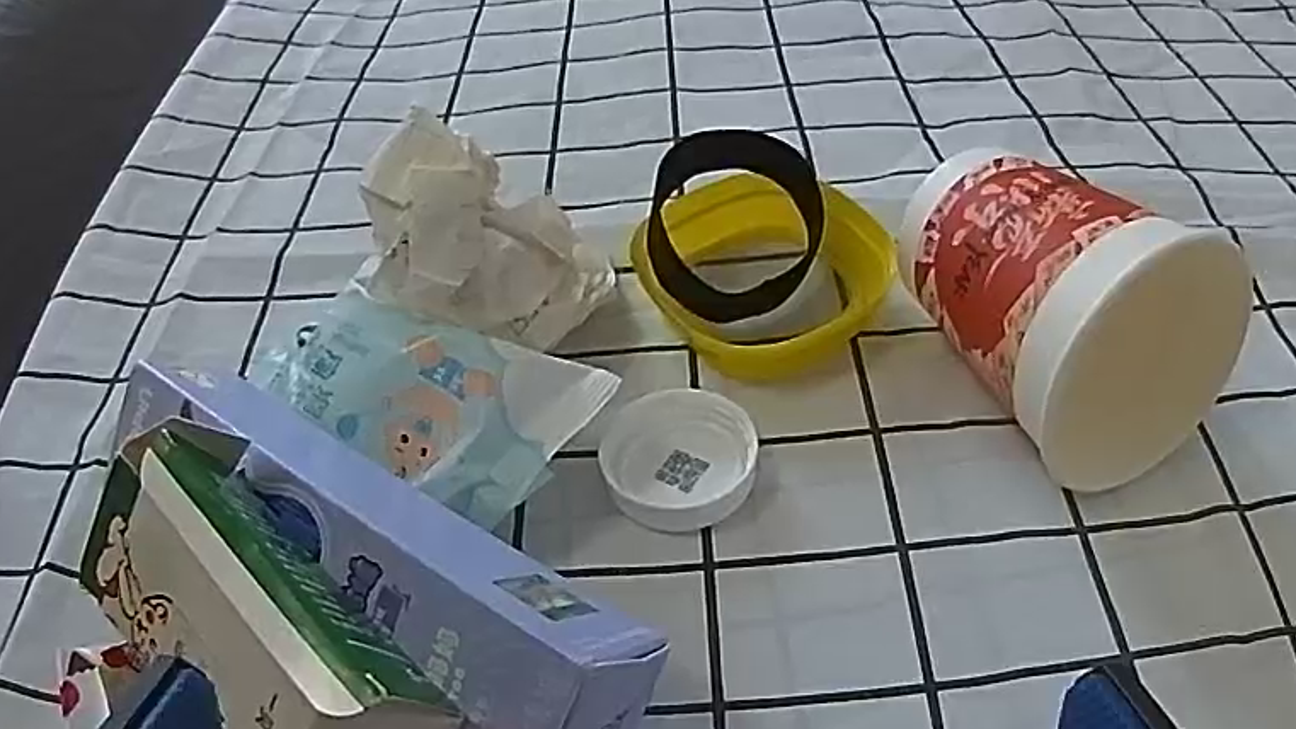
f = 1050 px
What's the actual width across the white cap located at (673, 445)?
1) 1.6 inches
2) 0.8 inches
1) 1.6 inches
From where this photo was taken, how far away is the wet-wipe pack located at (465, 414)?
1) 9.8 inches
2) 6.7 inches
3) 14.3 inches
1) 9.8 inches
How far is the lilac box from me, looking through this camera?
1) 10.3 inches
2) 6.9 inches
2) 6.9 inches
